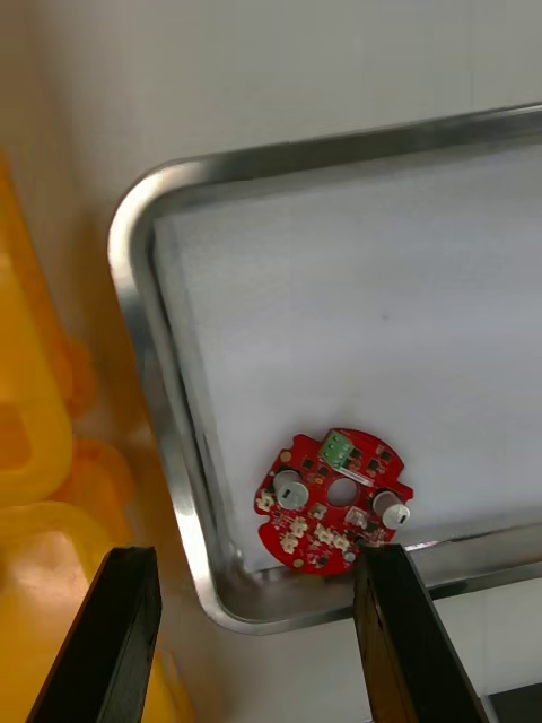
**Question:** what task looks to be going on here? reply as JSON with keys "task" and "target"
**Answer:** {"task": "probably picking up a part from a tray", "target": "red circuit board"}

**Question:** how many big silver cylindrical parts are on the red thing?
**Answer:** Two

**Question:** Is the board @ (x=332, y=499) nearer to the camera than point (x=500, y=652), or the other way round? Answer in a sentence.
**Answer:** The board @ (x=332, y=499) is in front.

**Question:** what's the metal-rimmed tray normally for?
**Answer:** It's used to hold or carry items and keep them together.

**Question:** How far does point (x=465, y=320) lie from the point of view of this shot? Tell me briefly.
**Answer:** Approximately 238 mm.

